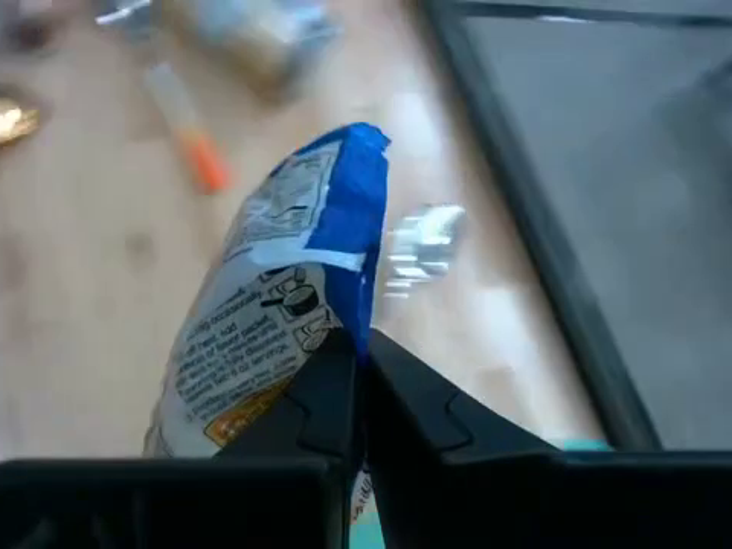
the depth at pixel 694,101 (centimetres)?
232.0 cm
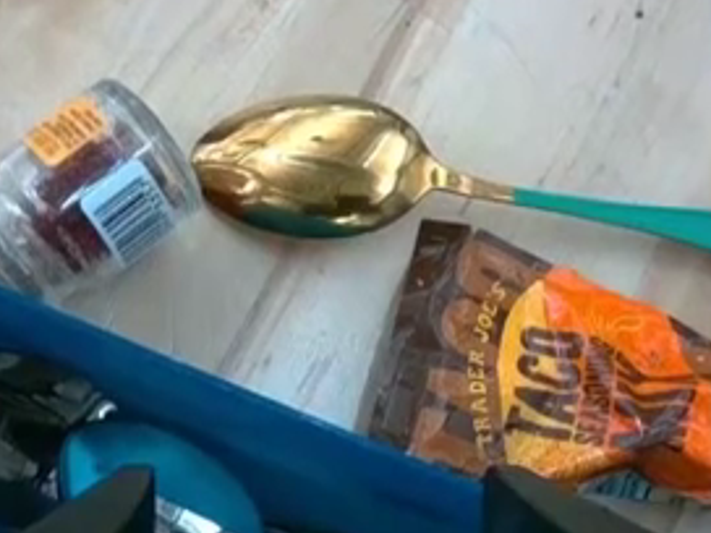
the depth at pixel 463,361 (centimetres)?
24.0 cm
